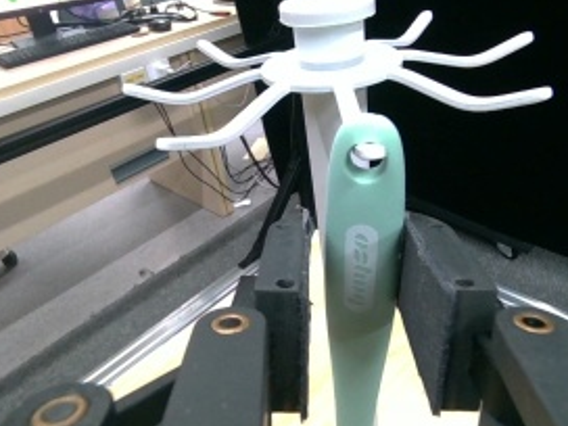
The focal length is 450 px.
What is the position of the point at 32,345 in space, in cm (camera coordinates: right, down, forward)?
(-77.2, 40.9, 141.2)

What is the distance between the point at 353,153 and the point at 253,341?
1.57 inches

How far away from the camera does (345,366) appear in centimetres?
13.4

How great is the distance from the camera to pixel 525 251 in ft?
4.815

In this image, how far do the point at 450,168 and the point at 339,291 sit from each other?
1.425 meters

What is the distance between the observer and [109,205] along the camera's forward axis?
80.48 inches

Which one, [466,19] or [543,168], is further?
[543,168]

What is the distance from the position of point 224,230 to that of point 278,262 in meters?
1.715

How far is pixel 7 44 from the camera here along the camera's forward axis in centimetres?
156.0

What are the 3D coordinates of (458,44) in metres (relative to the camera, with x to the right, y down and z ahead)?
(0.460, -0.443, 1.175)

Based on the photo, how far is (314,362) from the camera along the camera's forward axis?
21.31 inches

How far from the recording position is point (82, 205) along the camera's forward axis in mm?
1447

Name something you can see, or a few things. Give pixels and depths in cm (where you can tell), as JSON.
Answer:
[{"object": "white hooks", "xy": [343, 99]}, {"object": "mint-green spatula", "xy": [362, 289], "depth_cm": 10.6}]

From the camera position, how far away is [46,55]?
1407mm

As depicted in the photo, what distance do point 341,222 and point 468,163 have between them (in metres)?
1.403

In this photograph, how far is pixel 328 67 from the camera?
0.126m

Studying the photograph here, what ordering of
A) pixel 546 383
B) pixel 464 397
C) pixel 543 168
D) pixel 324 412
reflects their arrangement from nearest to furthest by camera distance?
1. pixel 546 383
2. pixel 464 397
3. pixel 324 412
4. pixel 543 168

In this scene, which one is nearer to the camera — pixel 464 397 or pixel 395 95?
pixel 464 397
